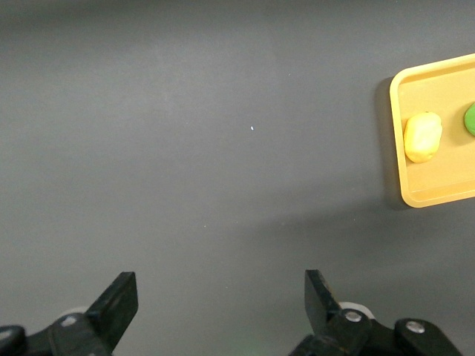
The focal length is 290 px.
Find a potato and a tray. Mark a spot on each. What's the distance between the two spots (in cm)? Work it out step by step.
Potato: pixel (422, 136), depth ≈ 50.1 cm
Tray: pixel (434, 196), depth ≈ 54.6 cm
Difference across the image ≈ 11.8 cm
Depth difference = 54.6 - 50.1 = 4.5 cm
Total distance = sqrt(difference across the image^2 + depth difference^2) = sqrt(11.8^2 + 4.5^2) = 12.6 cm
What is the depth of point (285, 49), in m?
0.526
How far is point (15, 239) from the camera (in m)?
0.588
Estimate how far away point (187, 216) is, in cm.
57.8
